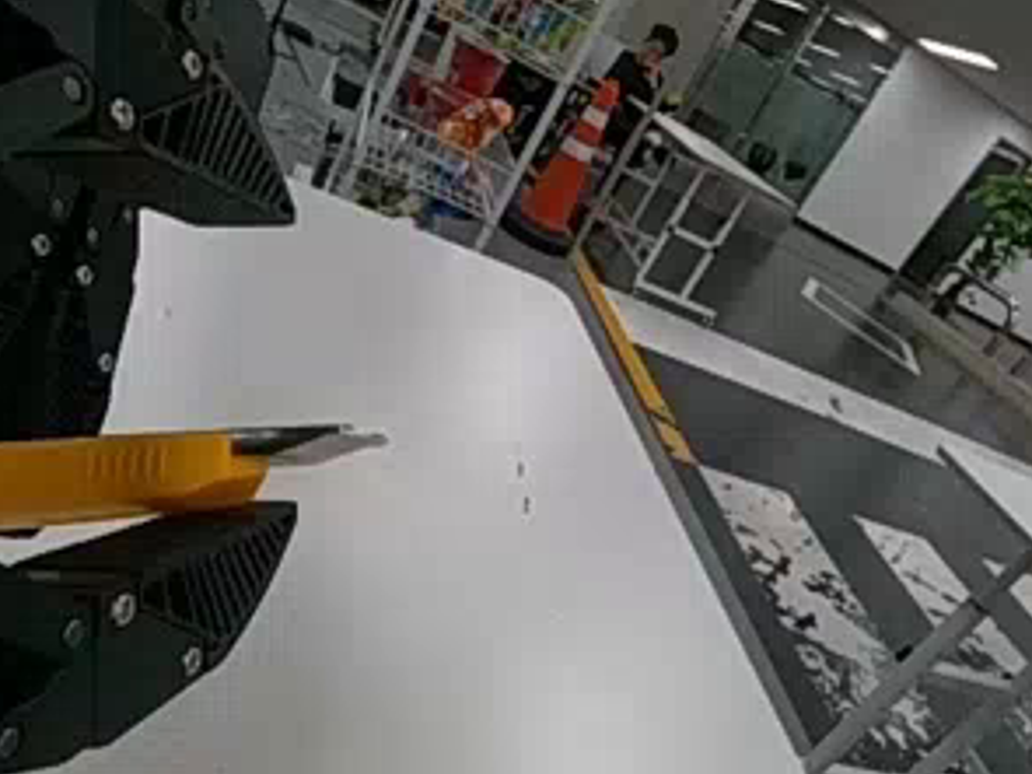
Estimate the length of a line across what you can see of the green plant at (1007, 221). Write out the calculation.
Physical size: about 71.1 cm
Edge pixels: (990, 179), (1023, 259)
Apparent size = sqrt((1023 - 990)^2 + (259 - 179)^2) = 87 px
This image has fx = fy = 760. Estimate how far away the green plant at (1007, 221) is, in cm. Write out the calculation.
Depth = focal length * physical size / apparent size = 760 * 71.1 / 87 = 621.1 cm
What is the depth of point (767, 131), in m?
5.890
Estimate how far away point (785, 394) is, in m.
3.544
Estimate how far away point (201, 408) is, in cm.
42.6
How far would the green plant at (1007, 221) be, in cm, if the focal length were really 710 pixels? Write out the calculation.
Depth = focal length * physical size / apparent size = 710 * 71.1 / 87 = 580.2 cm
